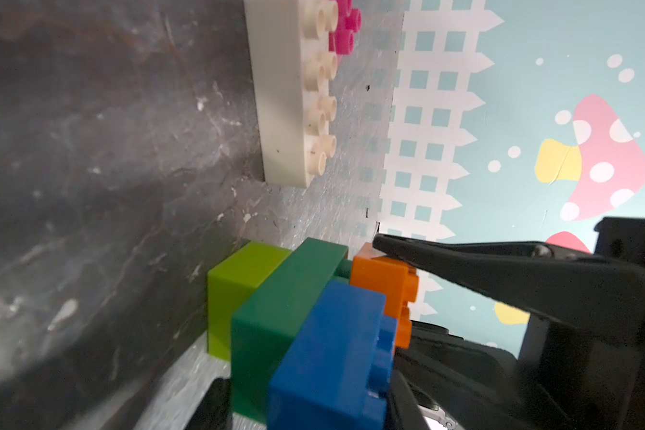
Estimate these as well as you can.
From the wrist cam's point of view, where is the orange brick at (380, 275) relative to the gripper's aim, horizontally and vertically? Answer: right: 3.2 cm / up: 0.9 cm
left/right + up/down from the tool axis to the blue brick at (329, 383) Answer: right: 0.7 cm / up: 1.9 cm
Work out how far left or right the lime brick at (236, 277) is from the claw. Answer: left: 2.2 cm
Along the line the hand is pointing, how far ahead of the fingertips does the orange brick at (380, 275) lie? Answer: 4.4 cm
Would the gripper still be short of the lime brick at (236, 277) after advancing 6 cm in the direction it points? Answer: no
